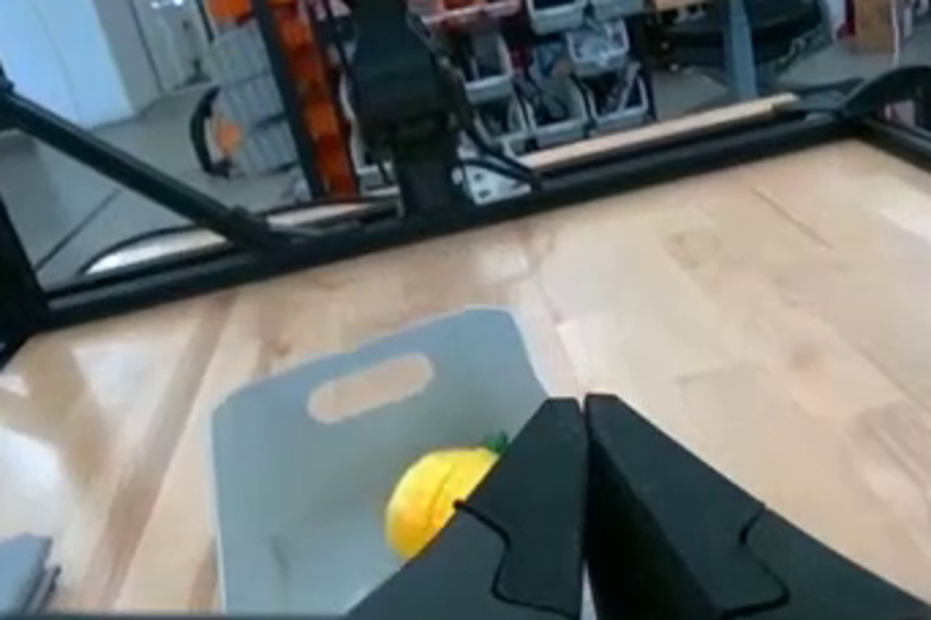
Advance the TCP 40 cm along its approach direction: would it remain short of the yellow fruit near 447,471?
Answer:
No.
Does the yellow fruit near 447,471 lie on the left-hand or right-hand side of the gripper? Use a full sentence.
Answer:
The yellow fruit near 447,471 lies to the gripper's left.
